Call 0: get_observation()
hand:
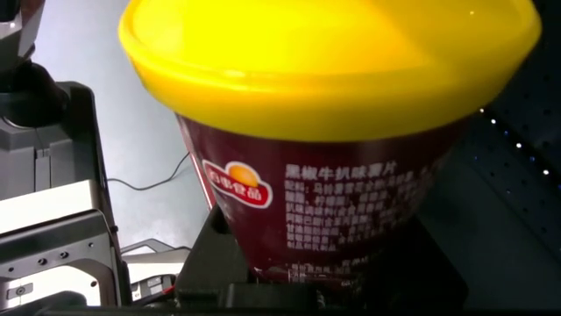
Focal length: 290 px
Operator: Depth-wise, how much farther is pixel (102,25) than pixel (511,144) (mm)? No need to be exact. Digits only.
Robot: 1391
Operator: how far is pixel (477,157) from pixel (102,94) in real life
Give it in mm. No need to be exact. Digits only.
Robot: 1678
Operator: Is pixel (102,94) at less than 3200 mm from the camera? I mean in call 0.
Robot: Yes
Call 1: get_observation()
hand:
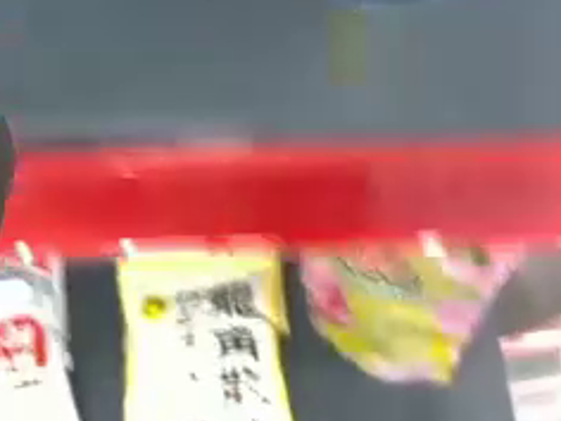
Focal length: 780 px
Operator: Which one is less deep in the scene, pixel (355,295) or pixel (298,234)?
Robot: pixel (298,234)
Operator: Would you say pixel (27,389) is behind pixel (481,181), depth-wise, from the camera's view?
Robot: Yes
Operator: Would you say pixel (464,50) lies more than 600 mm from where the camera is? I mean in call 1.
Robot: No
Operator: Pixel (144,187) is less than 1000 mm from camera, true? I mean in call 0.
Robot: No
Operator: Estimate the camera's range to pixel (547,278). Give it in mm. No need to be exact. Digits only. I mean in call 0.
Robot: 312
